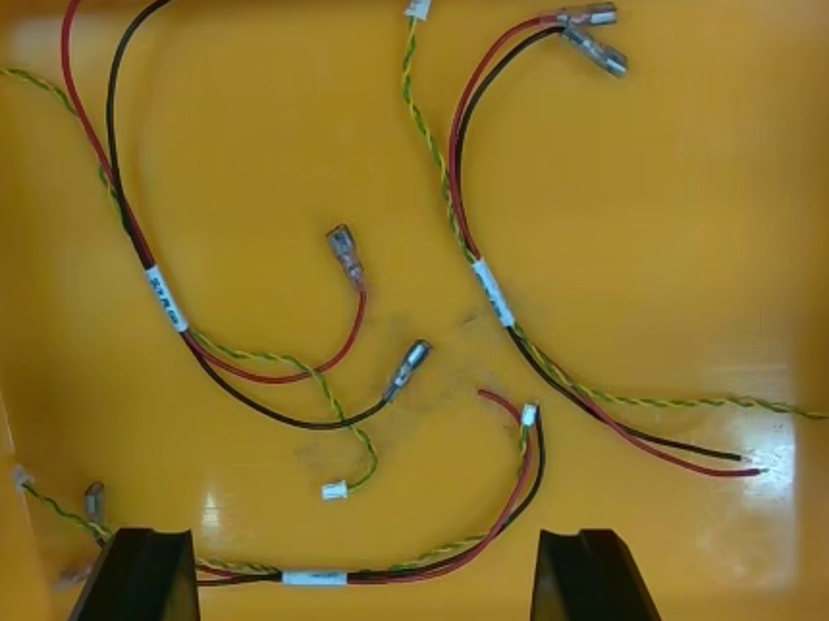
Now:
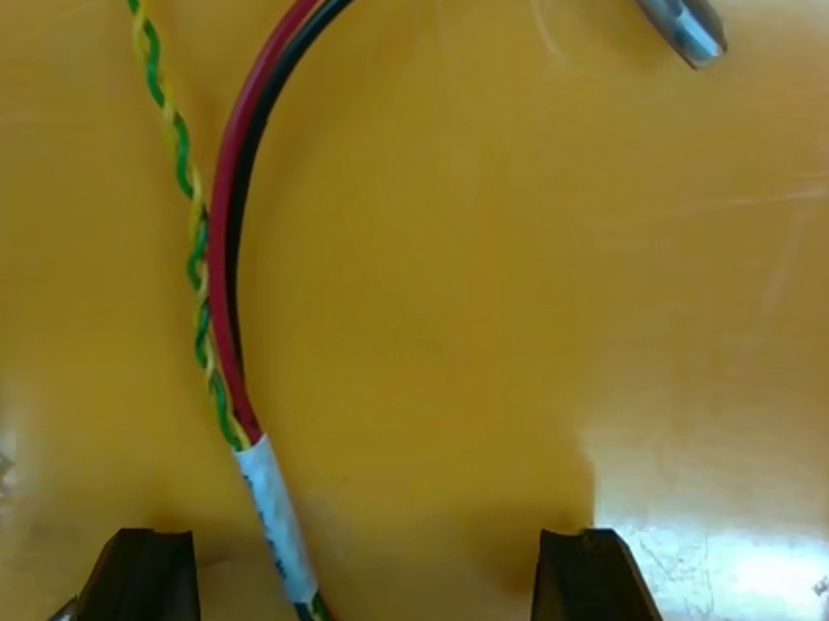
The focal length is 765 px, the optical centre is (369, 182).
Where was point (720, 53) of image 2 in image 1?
[625, 70]
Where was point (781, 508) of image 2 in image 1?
[707, 249]
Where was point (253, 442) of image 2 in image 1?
[478, 259]
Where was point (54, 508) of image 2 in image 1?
[401, 306]
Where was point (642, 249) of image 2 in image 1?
[617, 150]
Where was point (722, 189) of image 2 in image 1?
[643, 120]
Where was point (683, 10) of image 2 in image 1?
[607, 59]
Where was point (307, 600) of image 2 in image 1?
[512, 324]
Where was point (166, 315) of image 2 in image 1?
[435, 215]
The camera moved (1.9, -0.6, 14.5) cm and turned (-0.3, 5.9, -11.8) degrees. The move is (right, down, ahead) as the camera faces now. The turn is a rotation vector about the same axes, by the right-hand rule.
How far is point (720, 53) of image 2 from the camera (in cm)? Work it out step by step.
Same point in image 1: (625, 70)
Lens distortion: small
Corrected for the turn = (625, 70) rotated by (0.3, -5.9, 11.8) degrees = (558, 115)
Disparity in x = 558 - 720 = -162 px
Pixels from centre = 558 - 369 = 189 px
Depth = (focal length * move right - pixels from centre * move ahead) / disparity = (765 * 1.9 - 189 * 14.5) / (-162) = (1453.5 - 2740.5) / (-162) = -1287 / (-162) = 7.9 cm
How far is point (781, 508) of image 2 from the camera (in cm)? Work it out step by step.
Same point in image 1: (707, 249)
Lens distortion: small
Corrected for the turn = (707, 249) rotated by (0.3, -5.9, 11.8) degrees = (598, 300)
Disparity in y = 300 - 508 = -208 px
Pixels from centre = 300 - 182 = 118 px
Depth = (focal length * move down - pixels from centre * move ahead) / disparity = (765 * (-0.6) - 118 * 14.5) / (-208) = (-459 - 1711) / (-208) = -2170 / (-208) = 10.4 cm
